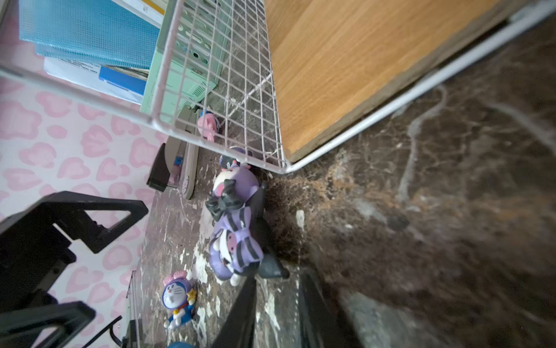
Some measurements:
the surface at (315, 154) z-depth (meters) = 0.112
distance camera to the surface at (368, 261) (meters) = 0.084
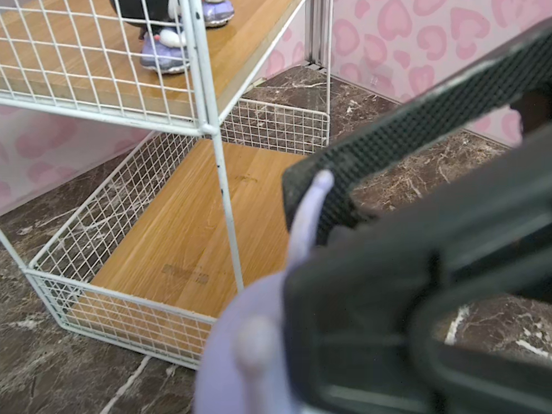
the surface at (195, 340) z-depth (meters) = 0.351
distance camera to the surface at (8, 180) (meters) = 0.516
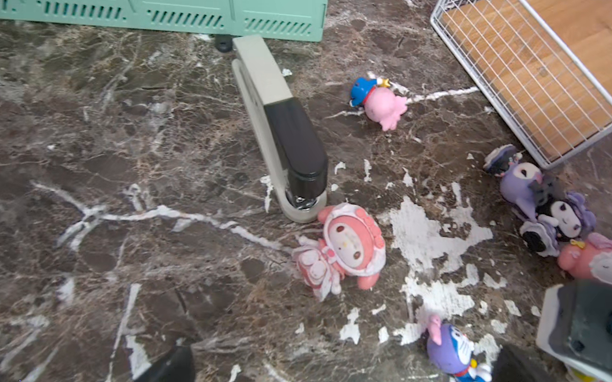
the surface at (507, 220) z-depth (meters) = 0.260
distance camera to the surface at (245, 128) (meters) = 0.270
